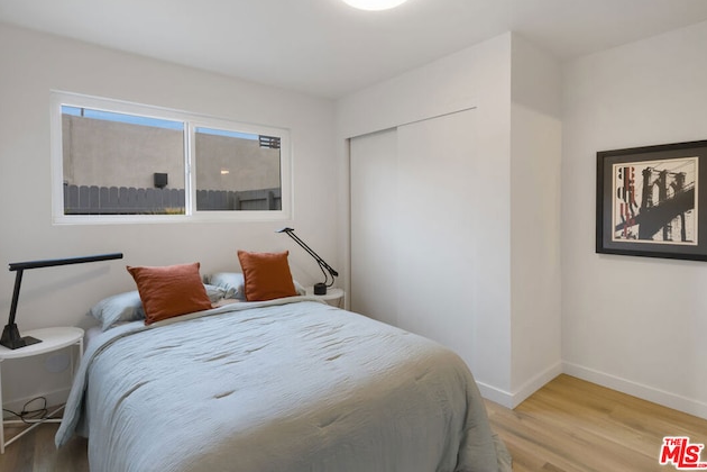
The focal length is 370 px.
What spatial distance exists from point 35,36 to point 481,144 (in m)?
3.04

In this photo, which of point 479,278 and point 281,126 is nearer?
point 479,278

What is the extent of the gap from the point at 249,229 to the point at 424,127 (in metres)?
1.77

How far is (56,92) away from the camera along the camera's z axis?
257 cm

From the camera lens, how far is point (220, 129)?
10.9 feet

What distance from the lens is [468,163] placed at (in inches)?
109

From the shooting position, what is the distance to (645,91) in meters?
2.60

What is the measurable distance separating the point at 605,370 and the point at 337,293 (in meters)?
2.23

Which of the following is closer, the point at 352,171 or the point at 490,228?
the point at 490,228

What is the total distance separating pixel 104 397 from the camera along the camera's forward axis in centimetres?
162

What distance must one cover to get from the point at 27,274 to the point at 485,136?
3194 millimetres

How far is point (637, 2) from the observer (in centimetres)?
212

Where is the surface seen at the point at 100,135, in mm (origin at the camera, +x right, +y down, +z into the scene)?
(-1878, -746, 2782)

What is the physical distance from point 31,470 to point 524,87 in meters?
3.67

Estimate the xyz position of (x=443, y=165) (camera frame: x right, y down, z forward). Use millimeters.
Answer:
(705, -547, 2915)

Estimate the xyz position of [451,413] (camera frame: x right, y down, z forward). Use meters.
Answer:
(0.46, 0.82, 1.74)

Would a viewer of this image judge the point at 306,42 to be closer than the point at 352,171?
Yes

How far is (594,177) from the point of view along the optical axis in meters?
2.88

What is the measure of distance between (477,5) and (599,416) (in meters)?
2.66

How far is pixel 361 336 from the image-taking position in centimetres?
203

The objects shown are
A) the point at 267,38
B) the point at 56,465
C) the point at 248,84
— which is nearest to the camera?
the point at 56,465

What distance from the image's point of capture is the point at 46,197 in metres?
2.49

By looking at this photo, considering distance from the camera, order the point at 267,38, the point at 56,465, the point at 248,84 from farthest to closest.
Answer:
1. the point at 248,84
2. the point at 267,38
3. the point at 56,465
